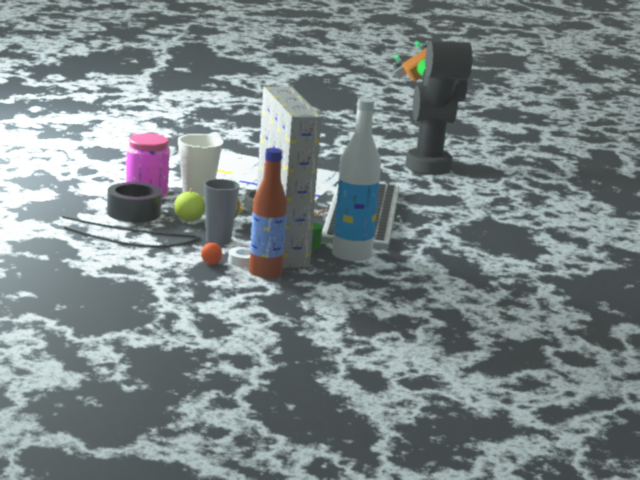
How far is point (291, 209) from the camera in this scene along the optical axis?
2716 mm

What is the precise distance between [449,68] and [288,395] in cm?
113.3

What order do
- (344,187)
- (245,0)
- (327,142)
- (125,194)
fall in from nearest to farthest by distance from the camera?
(344,187)
(125,194)
(327,142)
(245,0)

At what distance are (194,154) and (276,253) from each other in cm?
43.9

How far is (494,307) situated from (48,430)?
0.890 metres

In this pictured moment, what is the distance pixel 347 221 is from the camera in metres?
2.791

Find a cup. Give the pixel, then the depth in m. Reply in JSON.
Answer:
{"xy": [220, 209], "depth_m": 2.805}

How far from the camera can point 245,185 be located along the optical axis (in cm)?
317.6

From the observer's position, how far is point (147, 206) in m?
2.913

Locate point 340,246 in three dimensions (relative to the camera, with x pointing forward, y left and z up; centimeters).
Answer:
(281.4, -3.8, -1.2)

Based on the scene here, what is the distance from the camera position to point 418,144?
11.012 ft

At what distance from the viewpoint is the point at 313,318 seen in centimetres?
255.0

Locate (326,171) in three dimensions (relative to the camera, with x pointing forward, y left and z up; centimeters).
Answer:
(330.9, -1.4, 15.0)

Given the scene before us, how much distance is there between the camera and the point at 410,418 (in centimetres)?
223.2

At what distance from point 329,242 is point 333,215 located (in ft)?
0.376

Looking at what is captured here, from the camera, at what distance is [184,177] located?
3079mm

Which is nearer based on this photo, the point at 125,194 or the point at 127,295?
the point at 127,295

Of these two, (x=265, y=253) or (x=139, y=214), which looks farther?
(x=139, y=214)
